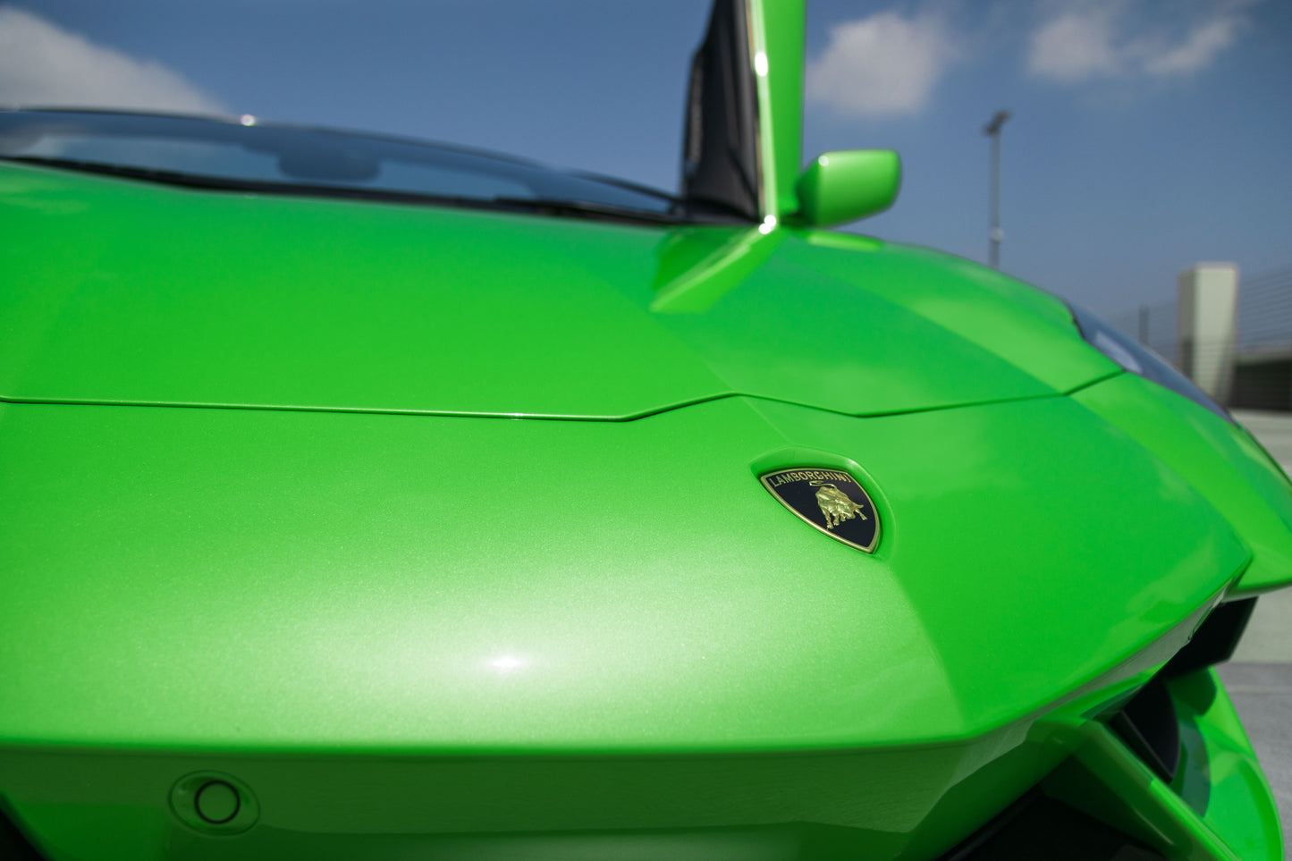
(1) Find the depth of the headlight.
Solution: 66.7 inches
(2) What's the distance to the green mirror cap from the camera position?
Solution: 83.0 inches
(3) Please tell me the depth of the spot at pixel (342, 601) as seen from the camera.
Solution: 39.4 inches
